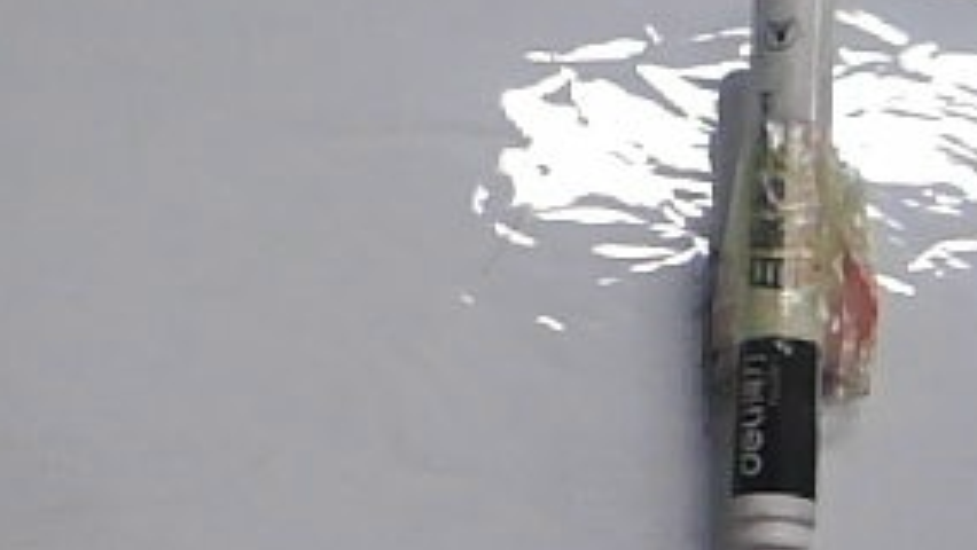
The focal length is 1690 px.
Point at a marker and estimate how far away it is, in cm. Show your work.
Pixel: (772, 280)
Edge pixels: (716, 302), (826, 305)
Apparent size = sqrt((826 - 716)^2 + (305 - 302)^2) = 110 px
True size: about 1.9 cm
Distance from the camera = focal length * true size / apparent size = 1690 * 1.9 / 110 = 29.2 cm
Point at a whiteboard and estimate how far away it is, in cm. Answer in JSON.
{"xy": [15, 204], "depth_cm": 32.9}
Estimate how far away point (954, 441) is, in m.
0.31
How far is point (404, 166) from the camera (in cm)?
33.1
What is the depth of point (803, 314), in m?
0.29
